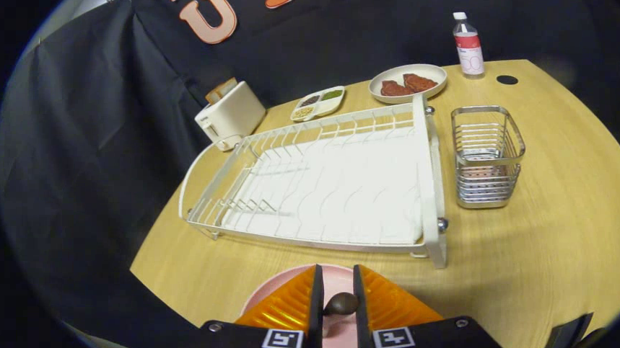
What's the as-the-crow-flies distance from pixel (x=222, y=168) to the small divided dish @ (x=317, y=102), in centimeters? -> 33.2 cm
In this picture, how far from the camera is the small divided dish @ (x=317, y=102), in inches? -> 24.4 in
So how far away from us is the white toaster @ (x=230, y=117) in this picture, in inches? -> 25.0 in
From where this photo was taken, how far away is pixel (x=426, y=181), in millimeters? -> 158 mm
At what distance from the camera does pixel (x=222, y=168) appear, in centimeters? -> 44.9 cm
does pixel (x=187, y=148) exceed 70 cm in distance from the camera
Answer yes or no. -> yes
